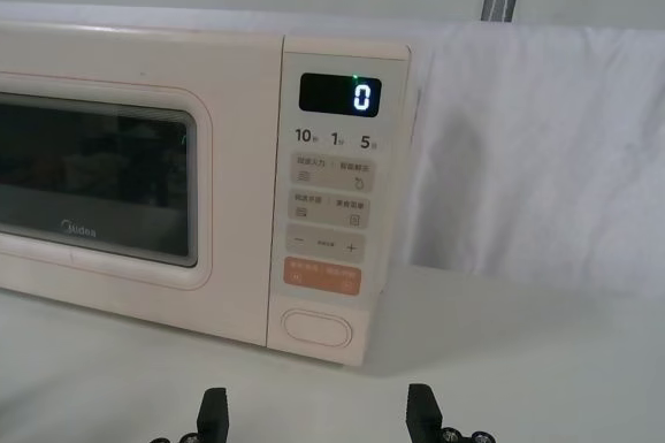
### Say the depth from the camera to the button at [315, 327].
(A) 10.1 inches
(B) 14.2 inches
B

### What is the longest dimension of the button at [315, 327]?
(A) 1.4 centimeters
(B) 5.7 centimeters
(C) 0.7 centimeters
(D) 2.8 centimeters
B

